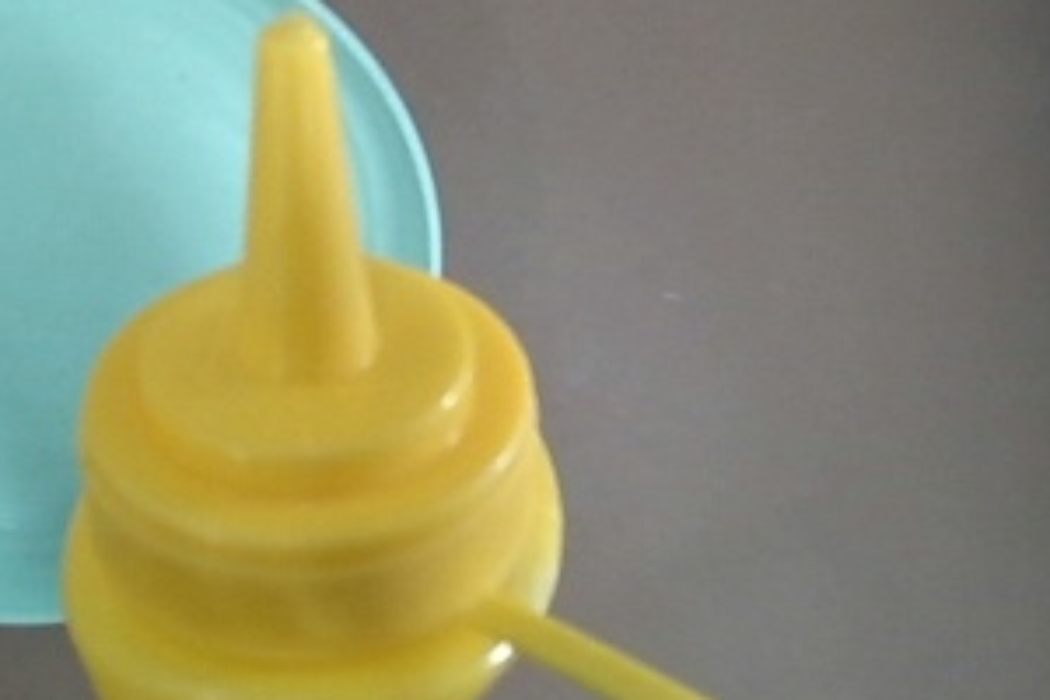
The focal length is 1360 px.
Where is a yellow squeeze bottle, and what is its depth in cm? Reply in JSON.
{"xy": [320, 481], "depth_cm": 11.4}
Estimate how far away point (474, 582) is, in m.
0.117
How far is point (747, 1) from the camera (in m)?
0.400
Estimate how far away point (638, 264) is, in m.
0.423
